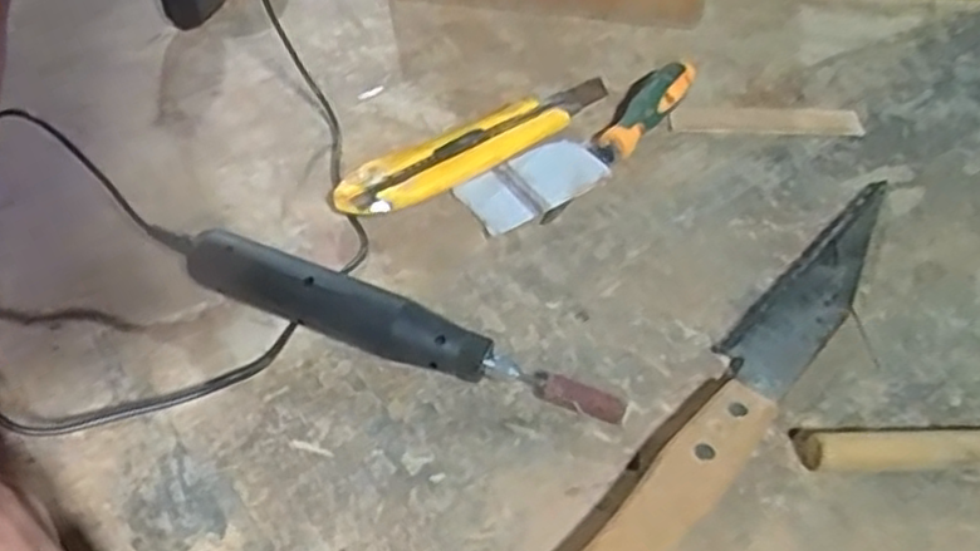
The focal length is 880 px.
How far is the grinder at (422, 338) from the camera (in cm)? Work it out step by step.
Edges: (164, 237), (621, 418)
Real size across the view: about 21.3 cm
Apparent size = sqrt((621 - 164)^2 + (418 - 237)^2) = 492 px
Depth = focal length * real size / apparent size = 880 * 21.3 / 492 = 38.1 cm
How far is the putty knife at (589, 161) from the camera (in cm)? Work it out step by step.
Edges: (469, 209), (696, 73)
Real size across the view: about 13.6 cm
Apparent size = sqrt((696 - 469)^2 + (209 - 73)^2) = 265 px
Depth = focal length * real size / apparent size = 880 * 13.6 / 265 = 45.2 cm
